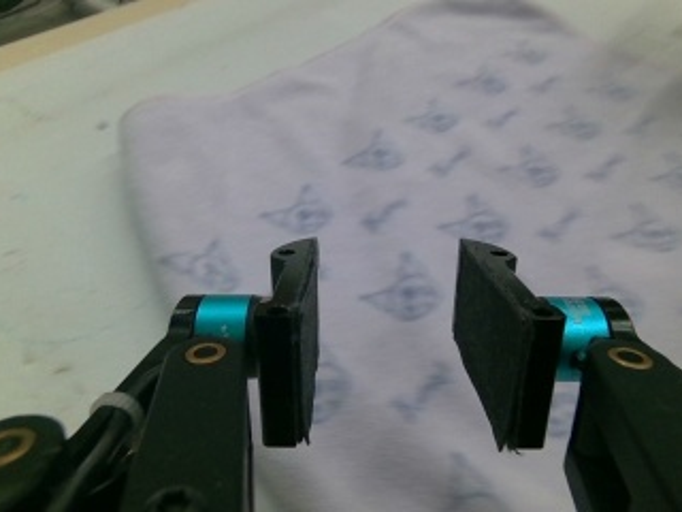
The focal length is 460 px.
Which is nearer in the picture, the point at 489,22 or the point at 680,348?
the point at 680,348

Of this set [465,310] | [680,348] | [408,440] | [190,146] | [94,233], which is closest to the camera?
[465,310]

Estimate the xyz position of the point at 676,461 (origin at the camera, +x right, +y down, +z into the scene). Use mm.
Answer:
(38, 23, 51)

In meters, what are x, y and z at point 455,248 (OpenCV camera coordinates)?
(0.050, -0.003, 0.201)

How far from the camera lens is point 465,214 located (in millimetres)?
214

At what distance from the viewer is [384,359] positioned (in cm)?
16.7

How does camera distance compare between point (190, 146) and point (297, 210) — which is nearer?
point (297, 210)

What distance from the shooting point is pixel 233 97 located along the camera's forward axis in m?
0.269

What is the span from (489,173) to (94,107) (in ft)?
0.719

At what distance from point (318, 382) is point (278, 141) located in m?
0.136

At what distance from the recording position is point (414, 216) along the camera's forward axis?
21.3 centimetres

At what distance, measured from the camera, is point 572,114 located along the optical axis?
0.267 meters

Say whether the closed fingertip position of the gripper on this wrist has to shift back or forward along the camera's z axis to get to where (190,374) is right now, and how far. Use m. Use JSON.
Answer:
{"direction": "back", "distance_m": 0.049}

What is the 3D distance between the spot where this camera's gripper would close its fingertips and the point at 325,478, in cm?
6.9

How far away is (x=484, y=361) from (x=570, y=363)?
16 millimetres

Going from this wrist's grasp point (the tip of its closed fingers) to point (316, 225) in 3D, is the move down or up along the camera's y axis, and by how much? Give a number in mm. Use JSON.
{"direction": "up", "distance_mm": 21}

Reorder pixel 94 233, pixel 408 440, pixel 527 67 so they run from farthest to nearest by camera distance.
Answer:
pixel 527 67
pixel 94 233
pixel 408 440

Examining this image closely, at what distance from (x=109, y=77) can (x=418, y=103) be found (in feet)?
0.613

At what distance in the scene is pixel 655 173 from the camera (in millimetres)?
238

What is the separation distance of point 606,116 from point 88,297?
28.5 centimetres

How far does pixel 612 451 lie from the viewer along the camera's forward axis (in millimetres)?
61

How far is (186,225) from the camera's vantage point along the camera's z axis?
20.5cm

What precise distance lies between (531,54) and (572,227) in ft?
0.512

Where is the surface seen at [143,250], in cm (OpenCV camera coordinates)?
(-8.3, -0.2, 19.6)

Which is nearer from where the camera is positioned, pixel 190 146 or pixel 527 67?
pixel 190 146

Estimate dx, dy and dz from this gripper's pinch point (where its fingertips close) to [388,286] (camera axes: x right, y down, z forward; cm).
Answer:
(0.9, 0.5, 7.4)

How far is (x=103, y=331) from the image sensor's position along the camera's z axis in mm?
171
